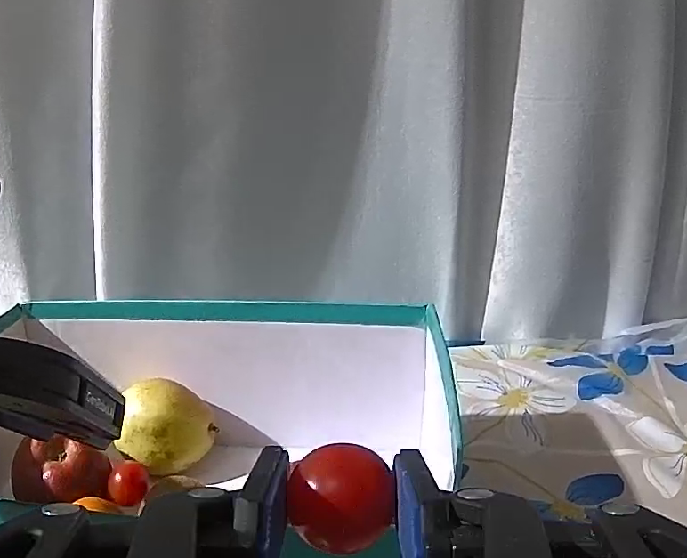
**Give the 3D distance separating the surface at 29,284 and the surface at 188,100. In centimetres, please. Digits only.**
21.6

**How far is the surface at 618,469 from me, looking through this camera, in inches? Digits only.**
16.1

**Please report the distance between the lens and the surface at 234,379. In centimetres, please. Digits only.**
43.1

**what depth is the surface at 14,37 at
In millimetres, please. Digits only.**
465

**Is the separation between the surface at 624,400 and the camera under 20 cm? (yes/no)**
no

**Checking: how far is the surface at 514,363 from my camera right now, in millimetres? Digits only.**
547

